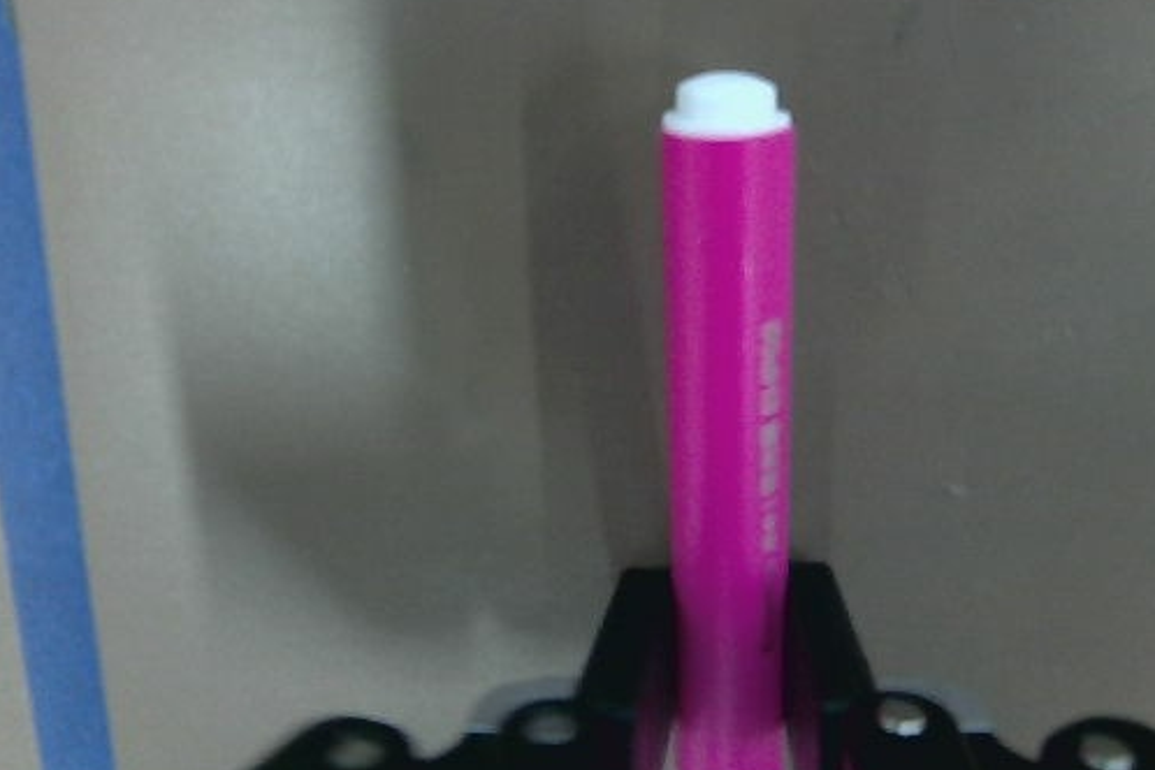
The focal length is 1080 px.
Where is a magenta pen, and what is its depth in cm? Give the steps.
Location: (727, 128)
Endpoints: (671, 436), (789, 436)
Size in pixels = 789 - 671 = 118 px
Actual size ≈ 1.5 cm
Depth = focal length × actual size / size in pixels = 1080 × 1.5 / 118 = 13.7 cm
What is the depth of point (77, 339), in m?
0.142
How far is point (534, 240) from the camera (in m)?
0.142
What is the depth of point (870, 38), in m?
0.138
